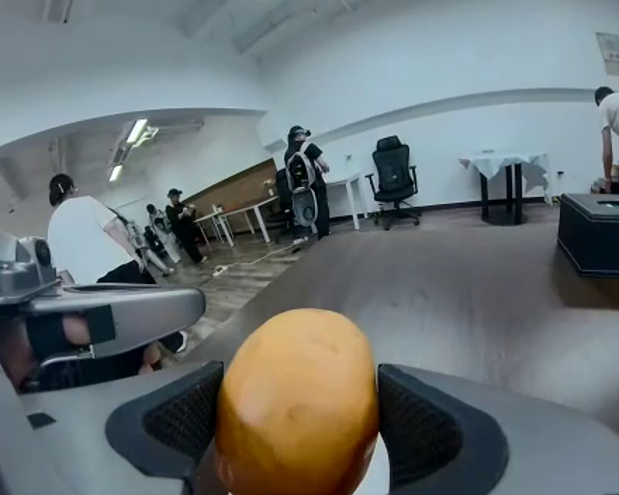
the surface at (484,252) z distance from camera (m):
0.35
depth at the surface at (491,201) (m):
2.48
the surface at (228,236) z-depth (m):
4.73
depth order the surface at (325,87) vs the surface at (415,318) - farther:
surface at (325,87)
